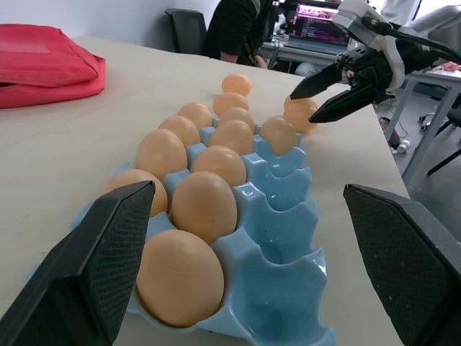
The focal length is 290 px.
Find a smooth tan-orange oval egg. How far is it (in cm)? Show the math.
Position in the image: (155, 147)
Edge pixels: (136, 167), (181, 143)
Size in pixels = √((181 − 136)² + (167 − 143)²) = 51 px
Actual size ≈ 3.4 cm
Depth = focal length × actual size ÷ size in pixels = 290 × 3.4 ÷ 51 = 19.3 cm
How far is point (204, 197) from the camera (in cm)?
14.4
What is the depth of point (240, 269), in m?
0.127
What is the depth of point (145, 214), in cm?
9.9
